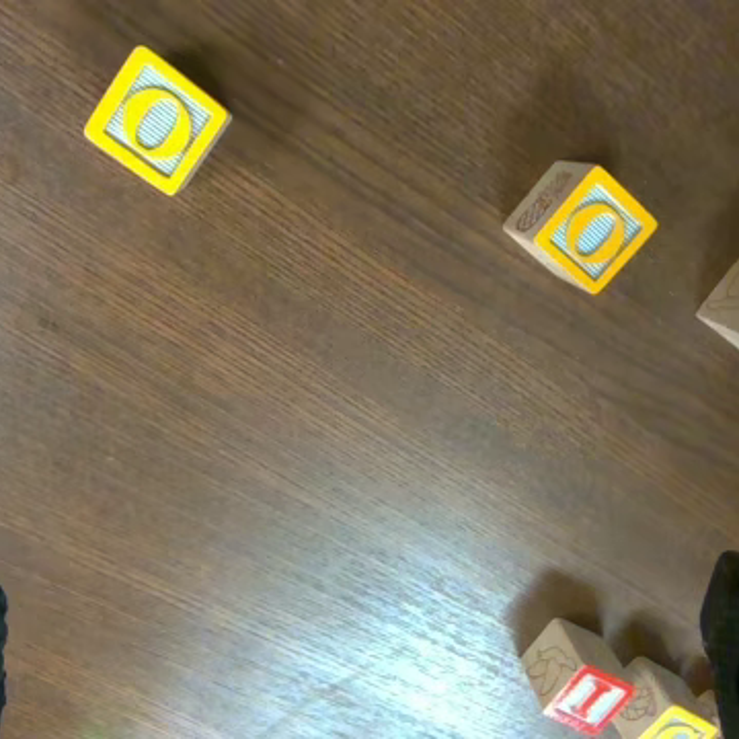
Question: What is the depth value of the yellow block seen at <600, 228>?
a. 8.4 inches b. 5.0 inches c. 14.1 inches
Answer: a

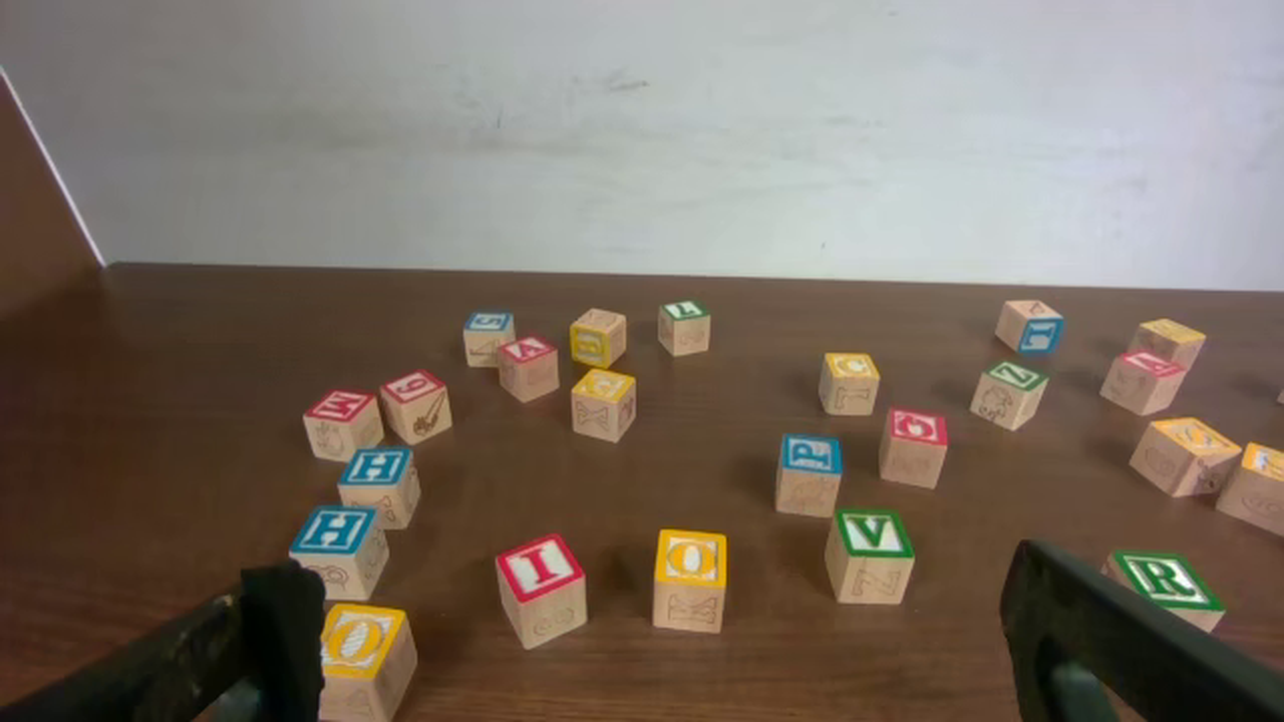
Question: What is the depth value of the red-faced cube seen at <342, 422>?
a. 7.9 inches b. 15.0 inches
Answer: b

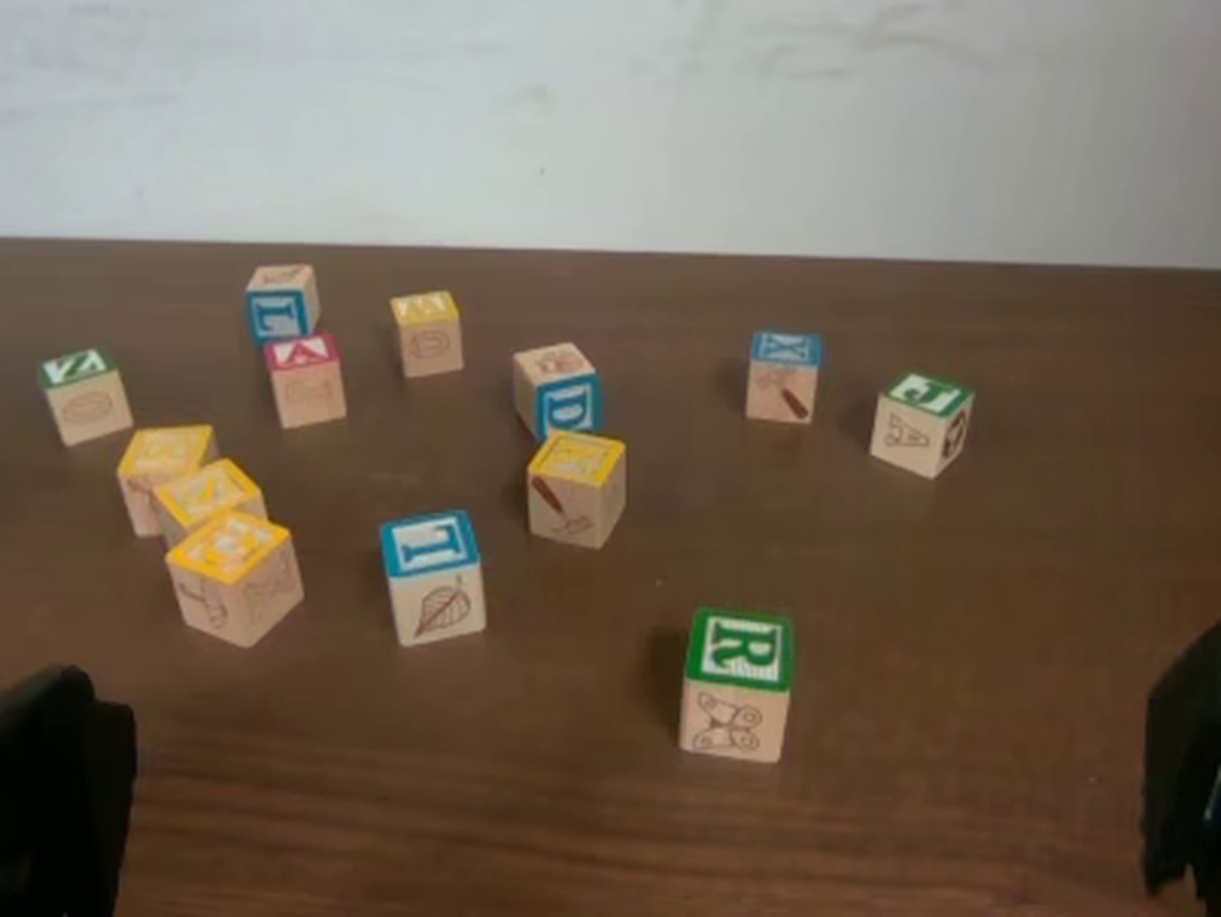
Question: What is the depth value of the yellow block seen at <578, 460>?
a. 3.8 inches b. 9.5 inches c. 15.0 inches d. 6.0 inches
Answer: c

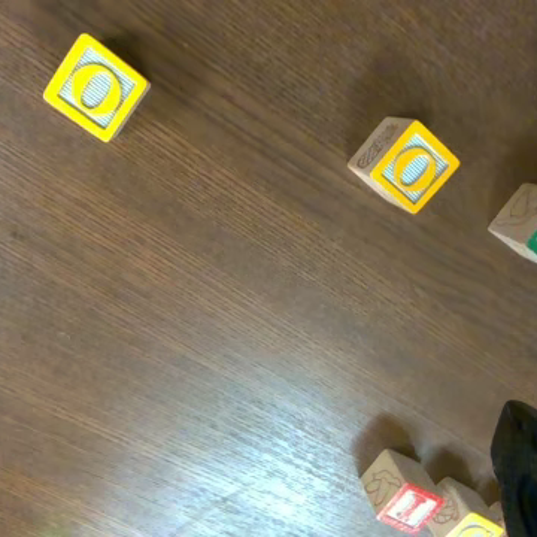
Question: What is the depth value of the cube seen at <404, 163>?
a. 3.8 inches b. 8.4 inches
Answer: b

